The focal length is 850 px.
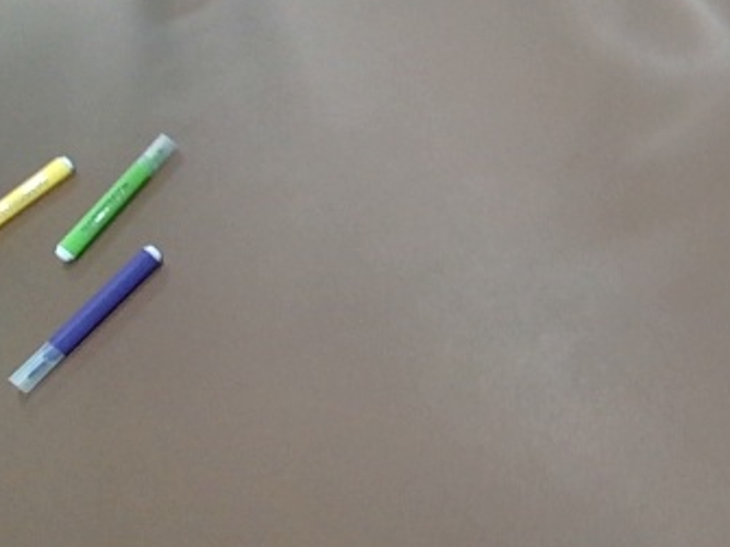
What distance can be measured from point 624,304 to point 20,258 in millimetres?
492

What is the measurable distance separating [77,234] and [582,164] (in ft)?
1.281

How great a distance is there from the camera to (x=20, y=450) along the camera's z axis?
564 millimetres

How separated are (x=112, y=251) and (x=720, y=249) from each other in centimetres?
44.4

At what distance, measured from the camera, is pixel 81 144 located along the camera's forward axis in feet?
2.612

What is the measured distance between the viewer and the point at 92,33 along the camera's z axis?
944 mm

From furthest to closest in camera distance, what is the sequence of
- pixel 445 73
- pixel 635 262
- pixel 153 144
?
1. pixel 153 144
2. pixel 445 73
3. pixel 635 262

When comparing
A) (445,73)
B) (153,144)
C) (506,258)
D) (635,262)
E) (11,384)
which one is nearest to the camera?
(635,262)

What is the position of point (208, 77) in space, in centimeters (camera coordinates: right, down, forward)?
(-13.8, -17.5, 78.9)

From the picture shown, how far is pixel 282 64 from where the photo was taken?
0.755m

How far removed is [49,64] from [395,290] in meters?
0.582

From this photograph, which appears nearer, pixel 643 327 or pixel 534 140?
pixel 643 327

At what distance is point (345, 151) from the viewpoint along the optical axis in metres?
0.640

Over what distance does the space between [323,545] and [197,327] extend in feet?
0.655

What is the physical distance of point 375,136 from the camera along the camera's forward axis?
0.638 metres

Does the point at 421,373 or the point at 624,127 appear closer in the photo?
the point at 421,373

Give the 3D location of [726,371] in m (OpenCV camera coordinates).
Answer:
(0.180, 0.048, 0.400)

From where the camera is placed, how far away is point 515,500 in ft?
1.316

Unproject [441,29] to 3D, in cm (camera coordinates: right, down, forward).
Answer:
(6.4, -19.9, 69.8)

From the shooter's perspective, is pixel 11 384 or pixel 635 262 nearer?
pixel 635 262

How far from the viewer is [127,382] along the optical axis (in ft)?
1.858

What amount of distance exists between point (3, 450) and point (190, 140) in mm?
290

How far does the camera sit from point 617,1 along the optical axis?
24.92 inches
